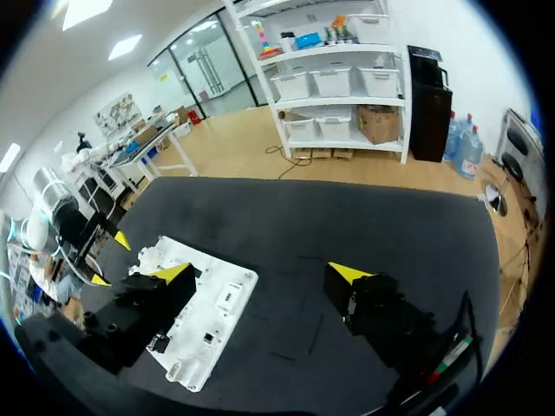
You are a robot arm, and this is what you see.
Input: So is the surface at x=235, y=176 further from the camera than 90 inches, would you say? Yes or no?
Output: No.
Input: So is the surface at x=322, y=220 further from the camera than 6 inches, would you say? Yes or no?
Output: Yes.
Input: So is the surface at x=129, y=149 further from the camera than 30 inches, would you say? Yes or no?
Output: Yes.
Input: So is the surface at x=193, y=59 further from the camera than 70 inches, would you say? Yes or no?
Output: Yes.
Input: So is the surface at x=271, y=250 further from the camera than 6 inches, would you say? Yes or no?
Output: Yes.
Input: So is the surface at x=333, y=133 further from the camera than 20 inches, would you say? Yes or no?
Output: Yes.
